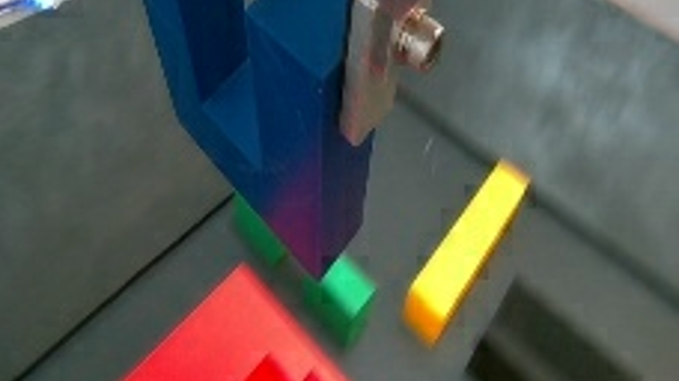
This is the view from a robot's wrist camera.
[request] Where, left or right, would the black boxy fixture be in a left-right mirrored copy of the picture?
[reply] left
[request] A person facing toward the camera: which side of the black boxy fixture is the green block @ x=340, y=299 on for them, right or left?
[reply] right
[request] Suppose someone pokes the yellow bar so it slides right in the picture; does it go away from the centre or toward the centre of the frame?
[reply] away from the centre
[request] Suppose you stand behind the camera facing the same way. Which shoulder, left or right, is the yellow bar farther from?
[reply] left
